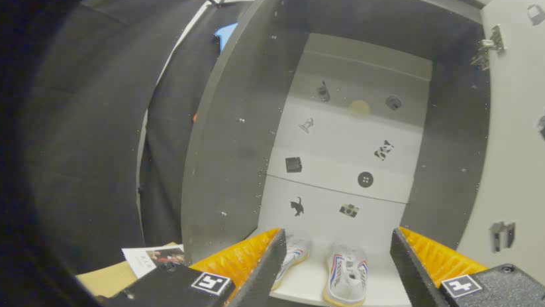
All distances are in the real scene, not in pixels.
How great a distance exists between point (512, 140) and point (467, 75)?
20.3 cm

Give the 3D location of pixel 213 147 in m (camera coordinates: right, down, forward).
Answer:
(-0.081, -0.008, 0.281)

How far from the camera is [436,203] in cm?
27.9

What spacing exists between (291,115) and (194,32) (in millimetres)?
851

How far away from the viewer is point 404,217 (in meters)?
0.404

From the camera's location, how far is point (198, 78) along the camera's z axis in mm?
839

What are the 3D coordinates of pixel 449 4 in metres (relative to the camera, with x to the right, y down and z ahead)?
(0.274, -0.307, 0.176)

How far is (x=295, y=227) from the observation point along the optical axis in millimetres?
485

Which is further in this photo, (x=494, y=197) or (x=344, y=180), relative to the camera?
(x=344, y=180)

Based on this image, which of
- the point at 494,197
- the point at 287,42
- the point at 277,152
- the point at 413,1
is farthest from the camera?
the point at 277,152

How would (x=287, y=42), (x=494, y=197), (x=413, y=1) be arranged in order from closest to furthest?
(x=494, y=197) → (x=413, y=1) → (x=287, y=42)

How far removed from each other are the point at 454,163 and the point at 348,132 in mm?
254

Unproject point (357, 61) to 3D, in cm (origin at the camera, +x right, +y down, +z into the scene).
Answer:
(20.2, -27.4, 46.8)

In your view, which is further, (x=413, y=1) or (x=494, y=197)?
(x=413, y=1)

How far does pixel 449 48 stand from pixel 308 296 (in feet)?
2.074

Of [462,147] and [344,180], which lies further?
[344,180]

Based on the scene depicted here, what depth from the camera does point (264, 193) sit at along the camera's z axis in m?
0.508

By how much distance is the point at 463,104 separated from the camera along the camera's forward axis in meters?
0.243

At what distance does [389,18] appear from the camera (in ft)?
0.988

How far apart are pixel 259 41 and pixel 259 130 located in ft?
0.625

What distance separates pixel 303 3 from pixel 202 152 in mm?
391

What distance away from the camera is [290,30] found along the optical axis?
37.6cm

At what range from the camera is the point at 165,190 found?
85.1 cm
